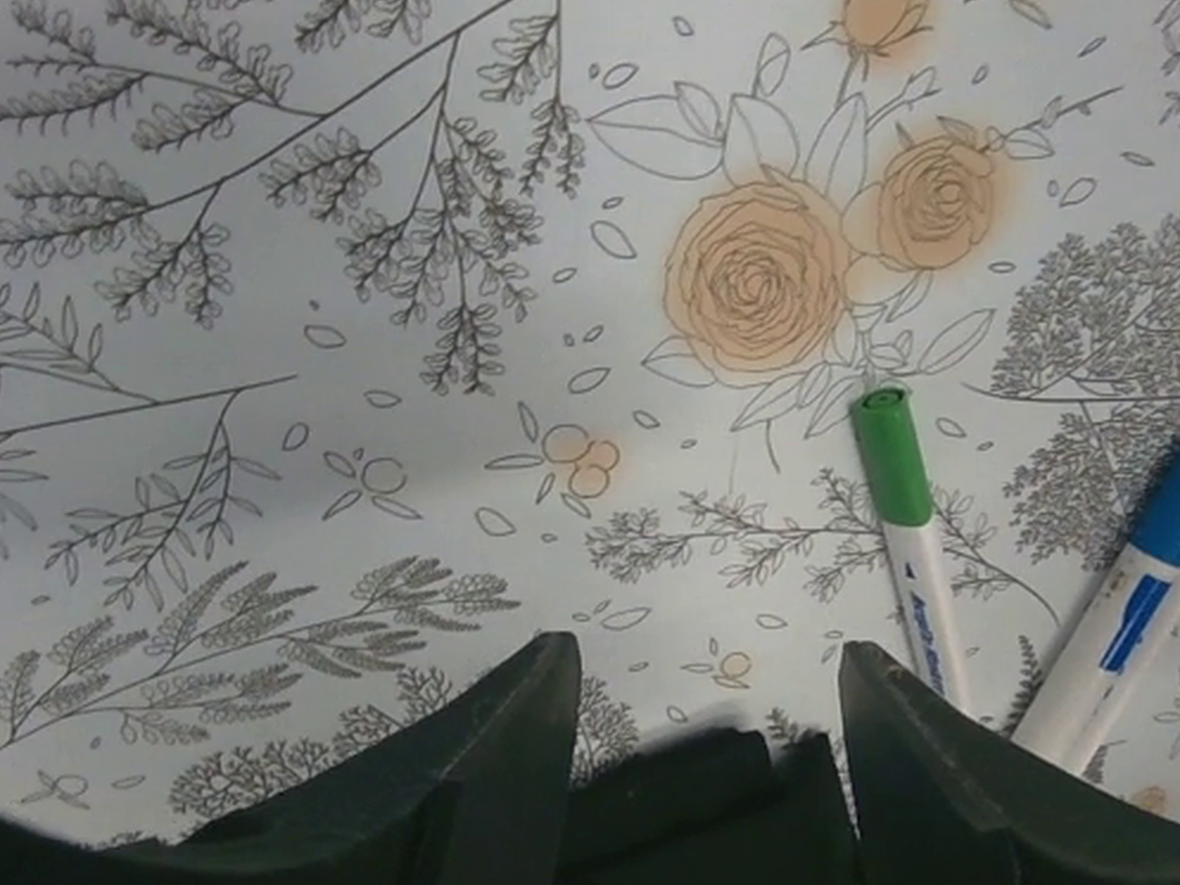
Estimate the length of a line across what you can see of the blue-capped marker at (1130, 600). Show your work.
Physical span ≈ 1.5 cm
Opposite edges: (1102, 585), (1155, 615)
Apparent span = √((1155 − 1102)² + (615 − 585)²) = 61 px
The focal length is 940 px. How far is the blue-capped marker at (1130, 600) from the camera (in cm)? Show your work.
Distance from the camera = focal length × physical span ÷ apparent span = 940 × 1.5 ÷ 61 = 23.1 cm
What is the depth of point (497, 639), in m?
0.21
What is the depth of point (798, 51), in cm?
17.2
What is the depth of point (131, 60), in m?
0.15
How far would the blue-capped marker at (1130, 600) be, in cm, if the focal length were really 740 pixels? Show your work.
Distance from the camera = focal length × physical span ÷ apparent span = 740 × 1.5 ÷ 61 = 18.2 cm
